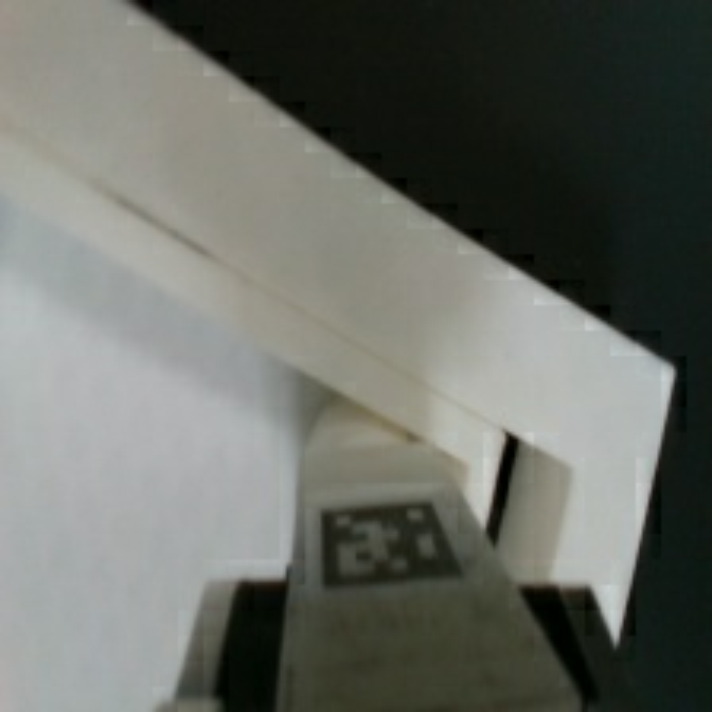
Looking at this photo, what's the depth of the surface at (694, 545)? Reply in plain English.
0.156 m or so.

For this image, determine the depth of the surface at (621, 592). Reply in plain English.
Roughly 0.125 m from the viewpoint.

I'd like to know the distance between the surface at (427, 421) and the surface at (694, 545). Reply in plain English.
Looks like 0.100 m.

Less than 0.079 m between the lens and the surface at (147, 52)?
Nope.

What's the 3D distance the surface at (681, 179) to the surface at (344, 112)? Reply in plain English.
Estimated: 0.097 m.

